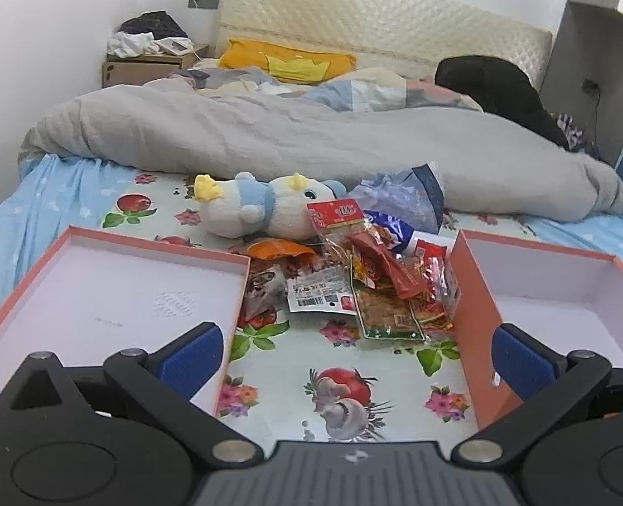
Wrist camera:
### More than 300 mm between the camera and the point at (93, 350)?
Yes.

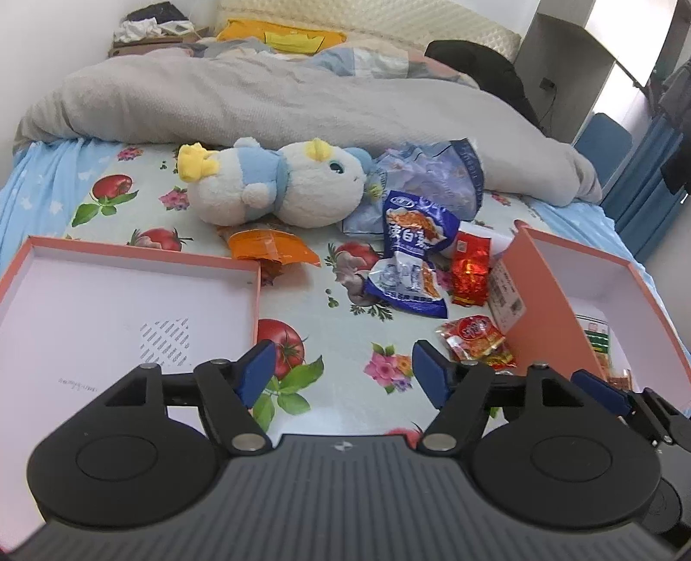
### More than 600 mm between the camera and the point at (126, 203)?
No.

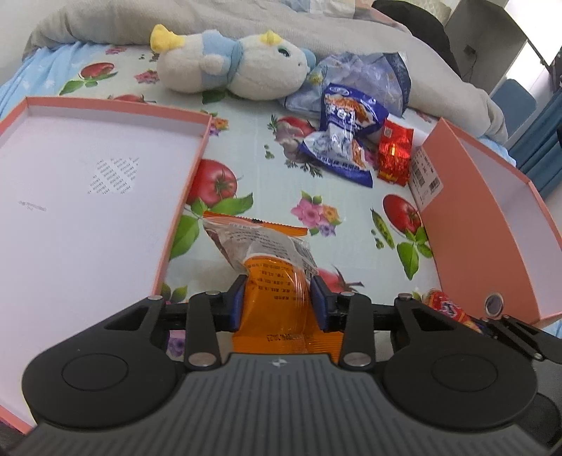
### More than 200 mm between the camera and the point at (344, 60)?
Yes.

